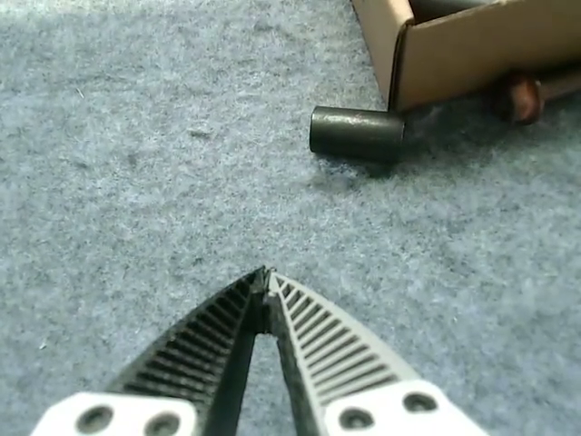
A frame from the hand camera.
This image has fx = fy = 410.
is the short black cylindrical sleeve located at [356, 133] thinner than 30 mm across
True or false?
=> true
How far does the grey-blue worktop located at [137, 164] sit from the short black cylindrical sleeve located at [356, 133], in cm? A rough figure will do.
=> Roughly 10 cm.
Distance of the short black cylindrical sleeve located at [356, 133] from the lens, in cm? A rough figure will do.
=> Depth: 15 cm.
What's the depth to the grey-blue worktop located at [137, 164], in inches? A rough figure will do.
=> The depth is 7 in.
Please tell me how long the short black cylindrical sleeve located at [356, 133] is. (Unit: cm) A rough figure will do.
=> Somewhere around 3 cm.
